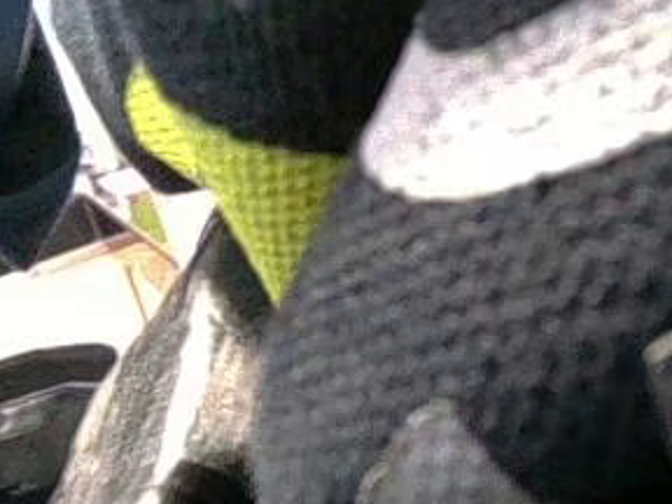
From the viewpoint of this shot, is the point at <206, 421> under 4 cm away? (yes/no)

No

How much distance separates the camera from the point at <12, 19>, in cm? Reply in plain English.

The point at <12, 19> sits 39.0 cm from the camera.

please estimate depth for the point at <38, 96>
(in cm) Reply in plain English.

Looking through the camera, the point at <38, 96> is about 42.6 cm away.

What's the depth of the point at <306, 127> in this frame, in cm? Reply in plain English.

Seen from the camera, the point at <306, 127> lies at a depth of 5.7 cm.

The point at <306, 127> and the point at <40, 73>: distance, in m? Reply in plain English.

As the crow flies, the point at <306, 127> to the point at <40, 73> is 0.391 m.

